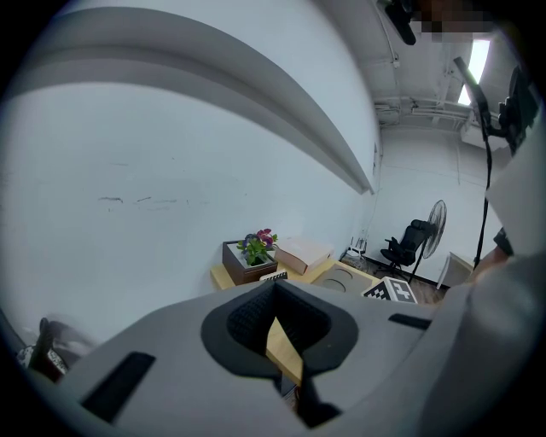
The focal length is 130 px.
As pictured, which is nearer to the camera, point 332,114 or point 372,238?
point 332,114

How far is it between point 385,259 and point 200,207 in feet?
10.68

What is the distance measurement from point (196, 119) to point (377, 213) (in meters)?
3.08

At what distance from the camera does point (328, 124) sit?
0.56 m

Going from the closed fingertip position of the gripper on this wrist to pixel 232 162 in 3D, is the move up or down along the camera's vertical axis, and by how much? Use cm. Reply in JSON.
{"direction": "up", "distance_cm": 25.8}

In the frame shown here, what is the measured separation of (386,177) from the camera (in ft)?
6.78

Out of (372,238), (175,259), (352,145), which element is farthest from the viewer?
(372,238)

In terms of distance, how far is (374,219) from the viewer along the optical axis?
2294 millimetres

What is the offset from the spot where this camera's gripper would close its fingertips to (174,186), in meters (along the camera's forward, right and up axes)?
(0.222, -0.311, 0.151)

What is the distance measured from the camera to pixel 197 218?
404mm

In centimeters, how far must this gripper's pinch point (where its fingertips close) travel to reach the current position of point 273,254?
46.3

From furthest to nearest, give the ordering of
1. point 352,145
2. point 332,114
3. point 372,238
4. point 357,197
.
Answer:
point 372,238 > point 357,197 > point 352,145 > point 332,114

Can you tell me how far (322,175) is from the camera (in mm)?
880

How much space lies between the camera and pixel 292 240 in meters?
0.74

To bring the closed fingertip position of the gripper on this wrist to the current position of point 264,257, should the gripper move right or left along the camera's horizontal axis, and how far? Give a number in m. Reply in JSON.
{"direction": "left", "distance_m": 0.038}

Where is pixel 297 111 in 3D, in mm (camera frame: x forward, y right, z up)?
(515, 115, 519)

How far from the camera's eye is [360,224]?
7.756ft

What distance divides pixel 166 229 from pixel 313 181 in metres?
0.82

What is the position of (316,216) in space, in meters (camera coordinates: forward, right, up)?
(0.968, 0.335, 0.015)

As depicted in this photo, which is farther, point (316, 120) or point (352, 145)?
point (352, 145)

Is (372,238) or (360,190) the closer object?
(360,190)

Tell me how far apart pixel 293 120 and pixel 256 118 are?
0.23 meters

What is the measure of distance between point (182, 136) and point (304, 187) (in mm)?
665

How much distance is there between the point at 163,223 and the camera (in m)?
0.33

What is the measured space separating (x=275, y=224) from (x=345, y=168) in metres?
1.07

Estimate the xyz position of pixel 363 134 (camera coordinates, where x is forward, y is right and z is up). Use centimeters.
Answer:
(101.3, 91.4, 85.2)

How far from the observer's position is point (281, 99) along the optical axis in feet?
1.46
